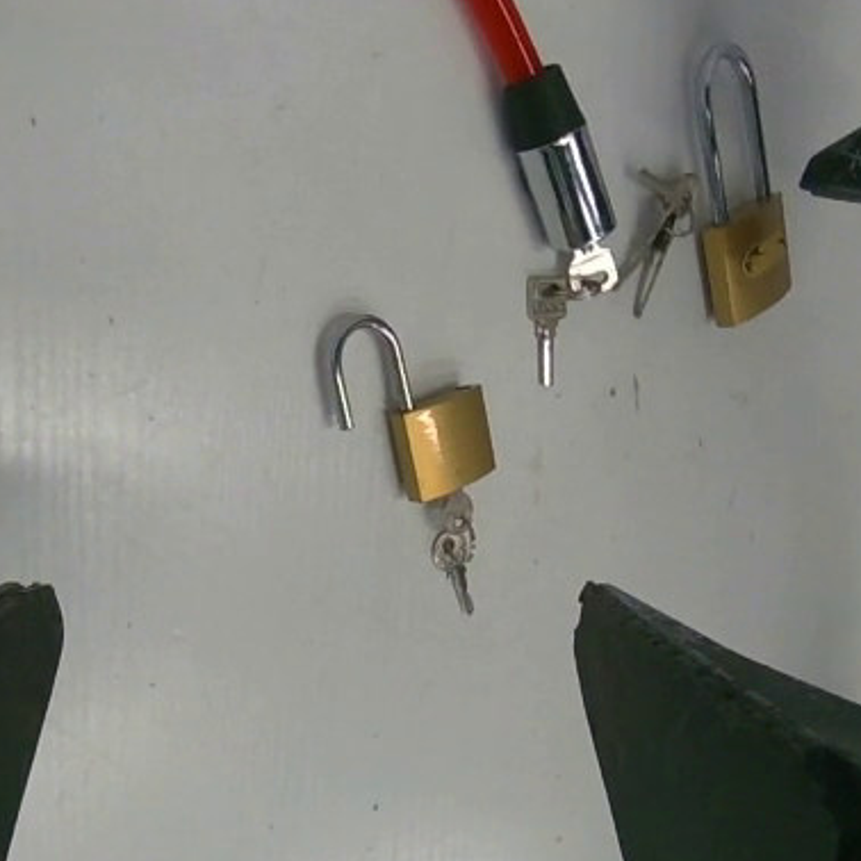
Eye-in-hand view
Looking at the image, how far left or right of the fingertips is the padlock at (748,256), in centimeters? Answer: 19.0 cm to the right or so.
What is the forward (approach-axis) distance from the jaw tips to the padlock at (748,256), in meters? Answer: Around 0.251 m forward.
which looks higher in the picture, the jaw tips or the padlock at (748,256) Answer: The padlock at (748,256) is higher in the picture.
